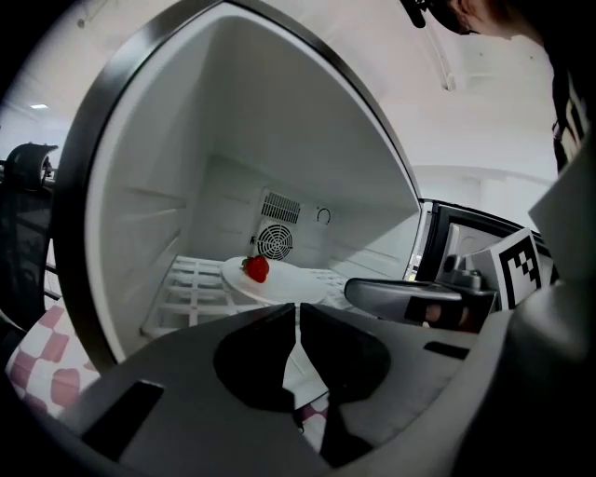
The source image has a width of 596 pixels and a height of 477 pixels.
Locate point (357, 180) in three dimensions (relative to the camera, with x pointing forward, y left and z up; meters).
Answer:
(0.194, -0.090, 0.086)

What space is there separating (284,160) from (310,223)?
0.569 feet

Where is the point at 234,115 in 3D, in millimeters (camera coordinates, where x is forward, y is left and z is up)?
(109, 64, 123)

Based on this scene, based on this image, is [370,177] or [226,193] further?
[226,193]

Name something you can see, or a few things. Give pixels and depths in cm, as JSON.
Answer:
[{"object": "white shelf", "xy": [188, 290], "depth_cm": 12.0}, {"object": "open fridge", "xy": [186, 140], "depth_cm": 8.4}]

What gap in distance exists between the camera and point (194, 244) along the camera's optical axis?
206 mm

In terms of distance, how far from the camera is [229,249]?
0.24 meters

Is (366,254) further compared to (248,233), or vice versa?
(366,254)

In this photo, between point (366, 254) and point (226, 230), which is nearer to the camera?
point (226, 230)

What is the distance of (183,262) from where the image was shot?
16.5cm

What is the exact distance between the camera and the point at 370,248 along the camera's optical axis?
11.76 inches

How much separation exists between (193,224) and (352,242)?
0.34 m

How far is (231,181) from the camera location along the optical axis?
220 millimetres

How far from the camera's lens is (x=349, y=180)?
203 millimetres

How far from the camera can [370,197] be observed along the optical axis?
239mm

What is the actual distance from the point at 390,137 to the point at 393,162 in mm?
32

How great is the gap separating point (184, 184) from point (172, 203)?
0.04 metres

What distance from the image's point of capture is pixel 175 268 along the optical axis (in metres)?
0.14
